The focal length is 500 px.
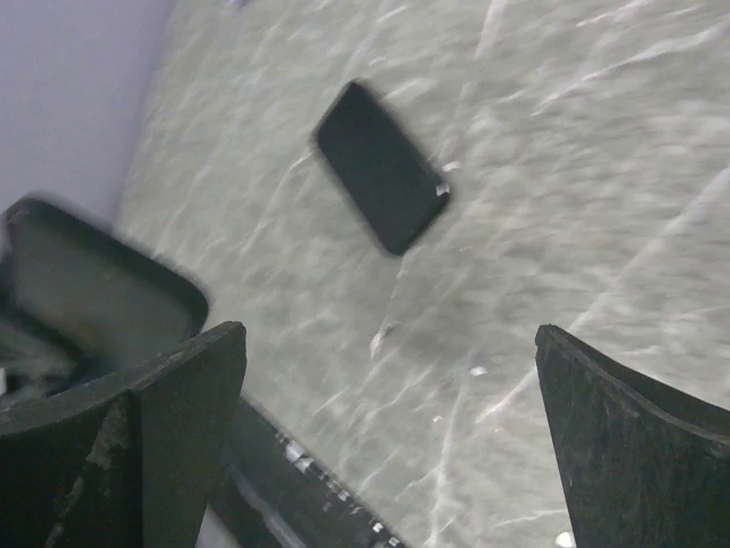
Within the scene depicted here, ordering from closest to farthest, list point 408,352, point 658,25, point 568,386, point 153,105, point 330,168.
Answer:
point 568,386 < point 658,25 < point 408,352 < point 330,168 < point 153,105

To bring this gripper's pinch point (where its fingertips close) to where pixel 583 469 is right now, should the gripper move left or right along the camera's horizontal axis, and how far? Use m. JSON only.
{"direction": "right", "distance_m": 0.040}

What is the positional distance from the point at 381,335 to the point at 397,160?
0.132 m

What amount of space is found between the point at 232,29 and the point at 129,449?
56.9cm

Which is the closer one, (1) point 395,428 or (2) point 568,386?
(2) point 568,386

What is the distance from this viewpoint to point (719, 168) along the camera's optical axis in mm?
235

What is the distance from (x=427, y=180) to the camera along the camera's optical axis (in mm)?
352

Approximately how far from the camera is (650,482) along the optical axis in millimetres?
74

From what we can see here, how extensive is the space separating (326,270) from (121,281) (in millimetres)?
244

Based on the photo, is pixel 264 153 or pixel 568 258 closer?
pixel 568 258

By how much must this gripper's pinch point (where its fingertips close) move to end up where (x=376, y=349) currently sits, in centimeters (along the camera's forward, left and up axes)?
(22.6, -0.2, -3.9)

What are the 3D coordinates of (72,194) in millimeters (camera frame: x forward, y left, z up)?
(708, 397, 108)

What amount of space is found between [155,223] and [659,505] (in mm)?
645

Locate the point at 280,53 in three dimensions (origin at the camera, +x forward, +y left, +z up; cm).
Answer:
(49.7, 8.3, 21.9)

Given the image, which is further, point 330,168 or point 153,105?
point 153,105

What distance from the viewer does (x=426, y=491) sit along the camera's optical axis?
33.3 cm

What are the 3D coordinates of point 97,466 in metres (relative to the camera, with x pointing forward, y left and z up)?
(0.084, 0.043, -0.031)

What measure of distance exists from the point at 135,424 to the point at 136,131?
2.397 feet

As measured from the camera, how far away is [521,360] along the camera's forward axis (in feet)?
0.972

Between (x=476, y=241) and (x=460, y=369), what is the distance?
0.281ft

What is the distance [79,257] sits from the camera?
17.9 centimetres

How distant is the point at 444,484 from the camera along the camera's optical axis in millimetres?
324

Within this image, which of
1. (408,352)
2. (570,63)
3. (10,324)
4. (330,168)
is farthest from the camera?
(330,168)

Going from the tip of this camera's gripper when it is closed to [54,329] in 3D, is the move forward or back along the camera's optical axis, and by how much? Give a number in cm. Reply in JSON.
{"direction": "forward", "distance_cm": 7.5}

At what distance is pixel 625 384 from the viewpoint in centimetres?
9.2

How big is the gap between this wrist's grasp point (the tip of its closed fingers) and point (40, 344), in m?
0.164

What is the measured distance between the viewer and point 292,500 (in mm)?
417
